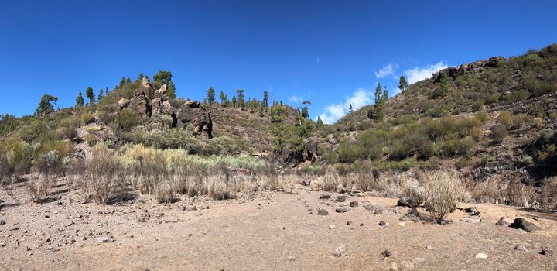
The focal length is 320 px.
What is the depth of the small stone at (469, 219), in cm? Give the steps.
Edges: (460, 219), (481, 219)
Physical span ~ 40.1 cm
Span in the image = 481 - 460 = 21 px
Distance = focal length * physical span / span in the image = 320 * 40.1 / 21 = 611.0 cm
